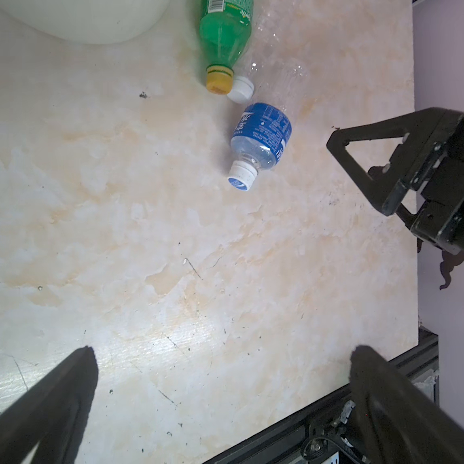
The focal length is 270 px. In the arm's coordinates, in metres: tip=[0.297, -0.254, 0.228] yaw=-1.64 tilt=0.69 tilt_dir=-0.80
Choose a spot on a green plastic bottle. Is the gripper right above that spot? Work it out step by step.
Green plastic bottle: at (228, 1)
Going straight down, the gripper lands at: (117, 268)
Offset right in the image ≈ 0.097 m
Offset up in the image ≈ 0.258 m
Image right, in the arm's axes = (cos(yaw), sin(yaw)) = (cos(-1.64), sin(-1.64)) = (-0.069, -0.998)
Image up, in the arm's axes = (-sin(yaw), cos(yaw)) = (0.998, -0.069)
Move = offset right × image right + offset up × image up = 0.097 × (-0.069, -0.998) + 0.258 × (0.998, -0.069) = (0.251, -0.115) m
Target = tip + move = (0.297, -0.254) + (0.251, -0.115) = (0.548, -0.369) m
Distance to move = √(0.251² + (-0.115)²) = 0.276 m
Lined up (within 0.02 m)? 0.276 ≥ 0.02, so no
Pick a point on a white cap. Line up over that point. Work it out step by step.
White cap: at (242, 178)
Going straight down, the gripper lands at: (117, 268)
Offset right in the image ≈ 0.127 m
Offset up in the image ≈ 0.091 m
Image right, in the arm's axes = (cos(yaw), sin(yaw)) = (cos(-1.64), sin(-1.64)) = (-0.069, -0.998)
Image up, in the arm's axes = (-sin(yaw), cos(yaw)) = (0.998, -0.069)
Move = offset right × image right + offset up × image up = 0.127 × (-0.069, -0.998) + 0.091 × (0.998, -0.069) = (0.082, -0.133) m
Target = tip + move = (0.297, -0.254) + (0.082, -0.133) = (0.379, -0.387) m
Distance to move = √(0.082² + (-0.133)²) = 0.156 m
Lined up already (within 0.02 m)? 0.156 ≥ 0.02, so no
